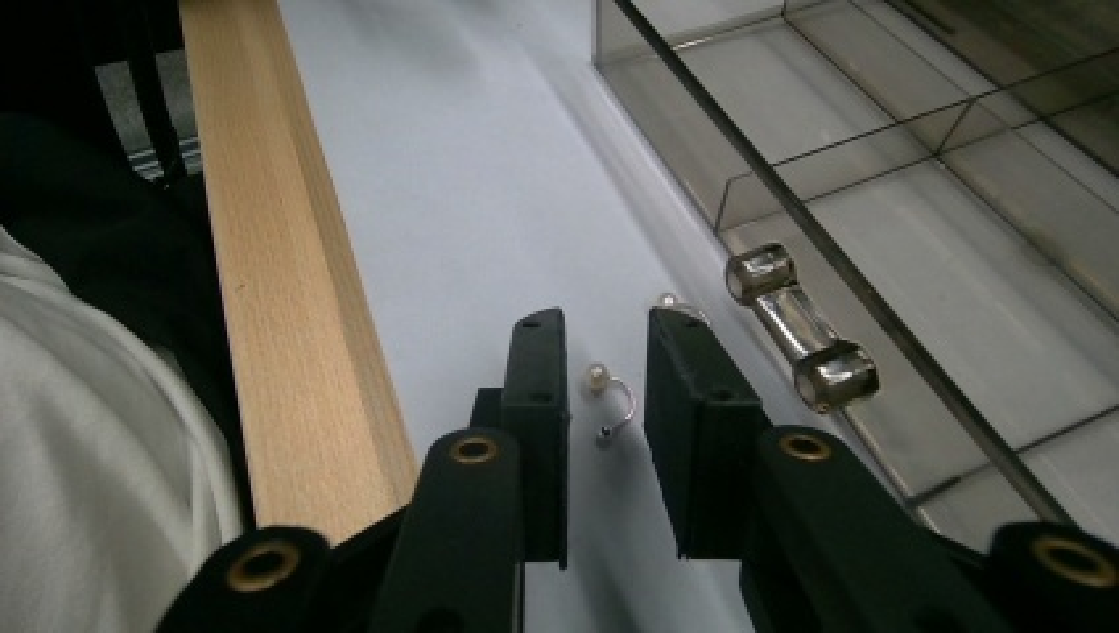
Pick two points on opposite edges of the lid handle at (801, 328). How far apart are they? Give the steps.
True span ≈ 3.4 cm
Endpoints: (750, 251), (850, 400)
Span in the image = √((850 - 750)² + (400 - 251)²) = 179 px
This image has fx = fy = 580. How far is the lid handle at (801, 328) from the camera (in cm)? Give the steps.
Depth = focal length · true span / span in the image = 580 · 3.4 / 179 = 11.0 cm
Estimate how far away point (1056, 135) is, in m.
0.16
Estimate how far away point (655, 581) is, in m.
0.10
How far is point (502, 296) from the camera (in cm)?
13.4
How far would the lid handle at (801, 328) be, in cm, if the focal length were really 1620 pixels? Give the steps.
Depth = focal length · true span / span in the image = 1620 · 3.4 / 179 = 30.8 cm
